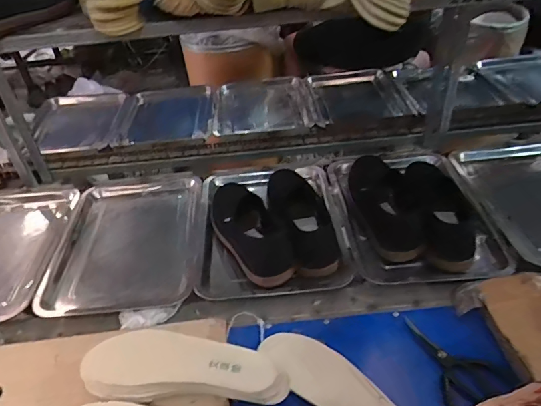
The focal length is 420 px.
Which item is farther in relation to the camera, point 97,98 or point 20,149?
point 97,98

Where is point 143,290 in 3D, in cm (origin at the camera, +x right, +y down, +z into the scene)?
(-22.0, 15.1, 73.6)

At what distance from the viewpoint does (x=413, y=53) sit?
252.2 cm

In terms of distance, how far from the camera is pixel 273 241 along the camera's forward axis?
672 millimetres

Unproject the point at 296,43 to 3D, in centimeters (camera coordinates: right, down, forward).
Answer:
(14.9, -90.3, 239.8)

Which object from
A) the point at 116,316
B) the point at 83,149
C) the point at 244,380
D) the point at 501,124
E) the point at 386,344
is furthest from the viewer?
the point at 83,149

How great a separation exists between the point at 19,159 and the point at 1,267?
297 millimetres

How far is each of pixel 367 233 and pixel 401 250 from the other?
89mm

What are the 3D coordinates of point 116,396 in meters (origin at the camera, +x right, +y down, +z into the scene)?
(-0.204, 0.256, 0.562)

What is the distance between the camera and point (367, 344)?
2.150 feet

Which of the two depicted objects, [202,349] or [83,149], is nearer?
[202,349]

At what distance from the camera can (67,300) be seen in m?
0.72

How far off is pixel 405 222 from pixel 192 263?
1.237 ft

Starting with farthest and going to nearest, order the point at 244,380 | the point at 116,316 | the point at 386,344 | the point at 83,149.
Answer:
the point at 83,149, the point at 116,316, the point at 386,344, the point at 244,380

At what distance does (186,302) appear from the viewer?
2.455 feet

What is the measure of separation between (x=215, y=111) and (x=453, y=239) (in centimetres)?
80.7

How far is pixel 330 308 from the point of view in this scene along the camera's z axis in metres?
0.70

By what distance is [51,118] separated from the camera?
1.36 meters

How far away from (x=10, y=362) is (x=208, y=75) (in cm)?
158.2

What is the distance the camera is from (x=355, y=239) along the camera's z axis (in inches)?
31.60

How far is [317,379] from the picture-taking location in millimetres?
597

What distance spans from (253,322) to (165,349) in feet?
0.54

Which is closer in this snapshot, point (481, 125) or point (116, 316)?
point (116, 316)
